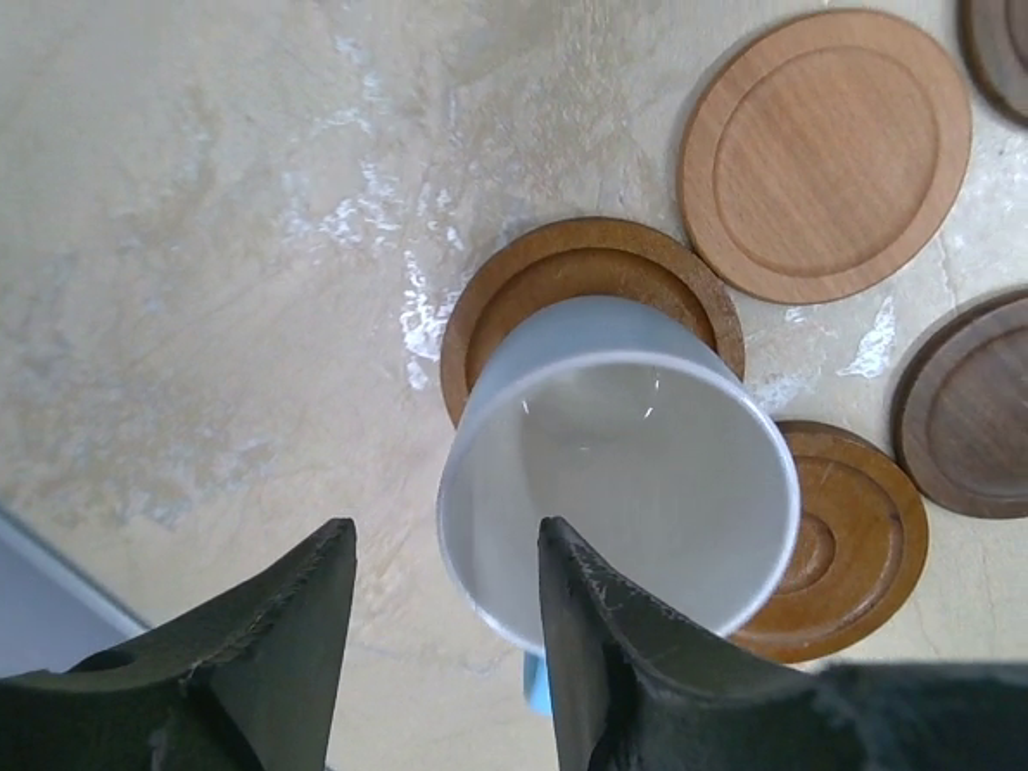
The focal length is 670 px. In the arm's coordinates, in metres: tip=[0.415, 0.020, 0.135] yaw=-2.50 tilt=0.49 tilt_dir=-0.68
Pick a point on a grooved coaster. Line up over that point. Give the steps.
Grooved coaster: at (826, 146)
Going straight down, the gripper lands at: (453, 514)
Error right in the image ≈ 0.104 m
Error up in the image ≈ 0.083 m
Image right, in the arm's axes = (cos(yaw), sin(yaw)) = (cos(-2.50), sin(-2.50)) = (-0.801, -0.598)
Image up, in the arm's axes = (-sin(yaw), cos(yaw)) = (0.598, -0.801)
Move = error right * image right + error up * image up = 0.104 * (-0.801, -0.598) + 0.083 * (0.598, -0.801) = (-0.034, -0.129) m
Goal = tip + move = (0.415, 0.020) + (-0.034, -0.129) = (0.381, -0.109) m
Length of the move = sqrt((-0.034)^2 + (-0.129)^2) = 0.133 m
Lined up before the move (within 0.02 m)? 0.133 >= 0.02, so no
